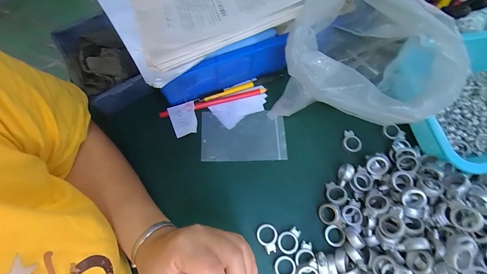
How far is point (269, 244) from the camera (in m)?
0.314
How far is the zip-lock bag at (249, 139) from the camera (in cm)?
37.5
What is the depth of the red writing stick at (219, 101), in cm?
39.2
